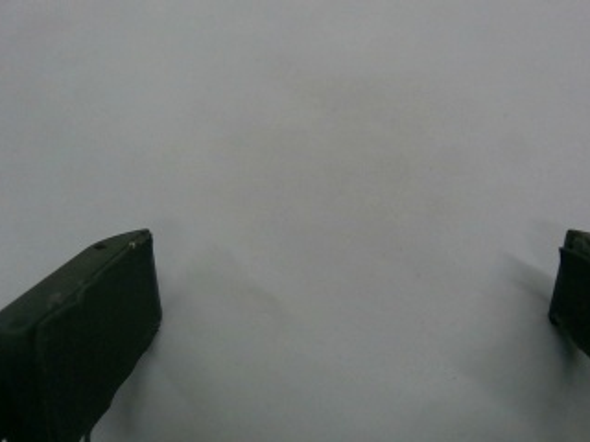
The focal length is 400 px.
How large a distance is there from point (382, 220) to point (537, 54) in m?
0.08

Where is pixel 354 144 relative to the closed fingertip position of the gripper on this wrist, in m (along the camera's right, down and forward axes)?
(0.002, -0.029, 0.006)

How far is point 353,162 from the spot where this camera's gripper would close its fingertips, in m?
0.02

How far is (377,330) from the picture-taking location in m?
0.09

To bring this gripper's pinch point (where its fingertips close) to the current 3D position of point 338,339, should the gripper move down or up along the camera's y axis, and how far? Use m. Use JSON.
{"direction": "down", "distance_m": 0.022}

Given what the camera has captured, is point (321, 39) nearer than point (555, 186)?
No

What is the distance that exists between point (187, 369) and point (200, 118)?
0.07 m

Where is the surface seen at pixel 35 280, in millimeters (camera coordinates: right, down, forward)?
(-65, 15, 104)

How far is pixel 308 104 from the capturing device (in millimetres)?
125

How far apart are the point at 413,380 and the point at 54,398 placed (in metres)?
0.07

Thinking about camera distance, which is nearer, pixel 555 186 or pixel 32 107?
pixel 555 186

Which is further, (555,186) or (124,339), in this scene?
(555,186)

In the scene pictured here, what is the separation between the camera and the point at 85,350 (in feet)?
0.21

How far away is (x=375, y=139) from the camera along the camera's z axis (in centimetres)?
11.7

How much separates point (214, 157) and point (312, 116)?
0.104 ft

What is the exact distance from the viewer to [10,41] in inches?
5.66

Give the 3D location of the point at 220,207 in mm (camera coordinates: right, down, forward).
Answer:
(-20, -4, 111)

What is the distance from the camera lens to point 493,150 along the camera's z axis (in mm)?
114

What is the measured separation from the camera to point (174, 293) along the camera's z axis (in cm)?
9.9

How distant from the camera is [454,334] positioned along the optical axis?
0.304 ft

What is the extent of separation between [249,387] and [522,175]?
0.09 metres

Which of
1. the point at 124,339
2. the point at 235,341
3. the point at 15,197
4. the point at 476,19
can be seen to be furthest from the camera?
the point at 476,19

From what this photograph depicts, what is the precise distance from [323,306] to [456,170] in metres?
0.05

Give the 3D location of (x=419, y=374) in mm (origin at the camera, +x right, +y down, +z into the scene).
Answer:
(28, 35, 90)

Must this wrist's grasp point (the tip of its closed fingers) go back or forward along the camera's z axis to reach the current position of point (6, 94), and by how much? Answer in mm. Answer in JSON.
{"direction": "forward", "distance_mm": 22}

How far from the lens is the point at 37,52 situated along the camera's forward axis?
141 millimetres

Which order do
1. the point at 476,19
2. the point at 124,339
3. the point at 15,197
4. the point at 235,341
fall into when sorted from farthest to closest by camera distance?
the point at 476,19
the point at 15,197
the point at 235,341
the point at 124,339
